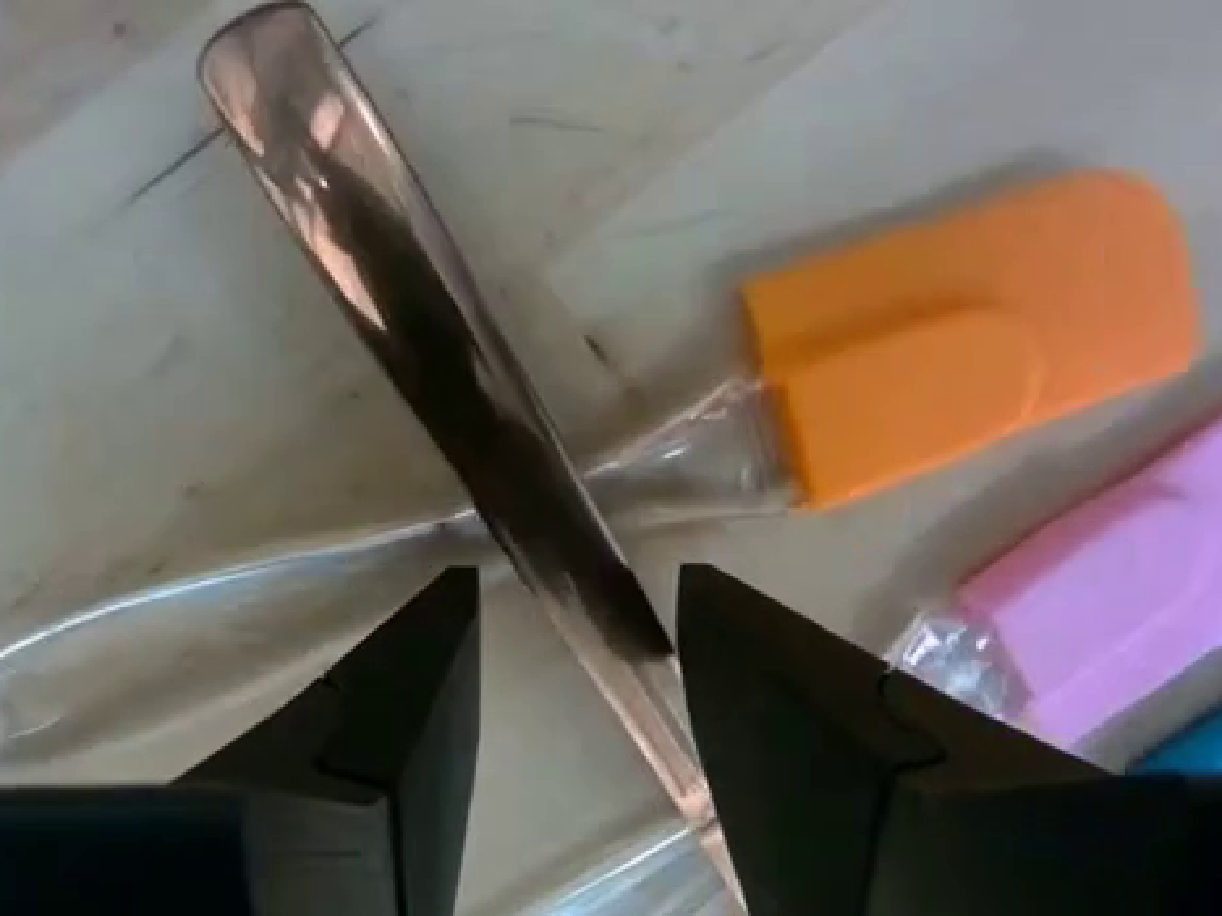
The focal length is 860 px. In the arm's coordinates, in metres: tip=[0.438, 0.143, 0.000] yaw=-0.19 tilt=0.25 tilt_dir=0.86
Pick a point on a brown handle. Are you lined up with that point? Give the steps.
Brown handle: pixel (558, 566)
Going straight down, the gripper lands at: (593, 605)
Offset right in the image ≈ -0.005 m
Offset up in the image ≈ 0.006 m
Image right, in the arm's axes = (cos(yaw), sin(yaw)) = (cos(-0.19), sin(-0.19)) = (0.982, -0.189)
Image up, in the arm's axes = (-sin(yaw), cos(yaw)) = (0.189, 0.982)
Move = offset right × image right + offset up × image up = -0.005 × (0.982, -0.189) + 0.006 × (0.189, 0.982) = (-0.004, 0.007) m
New position = tip + move = (0.438, 0.143) + (-0.004, 0.007) = (0.434, 0.150) m
Distance to move = √((-0.004)² + 0.007²) = 0.008 m
Lined up (within 0.02 m)? 0.008 < 0.02, so yes
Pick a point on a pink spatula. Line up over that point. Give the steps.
Pink spatula: pixel (1147, 548)
Going straight down, the gripper lands at: (593, 605)
Offset right in the image ≈ 0.081 m
Offset up in the image ≈ 0.005 m
Image right, in the arm's axes = (cos(yaw), sin(yaw)) = (cos(-0.19), sin(-0.19)) = (0.982, -0.189)
Image up, in the arm's axes = (-sin(yaw), cos(yaw)) = (0.189, 0.982)
Move = offset right × image right + offset up × image up = 0.081 × (0.982, -0.189) + 0.005 × (0.189, 0.982) = (0.080, -0.010) m
New position = tip + move = (0.438, 0.143) + (0.080, -0.010) = (0.518, 0.133) m
Distance to move = √(0.080² + (-0.010)²) = 0.081 m
Lined up to begin with (within 0.02 m)? 0.081 ≥ 0.02, so no
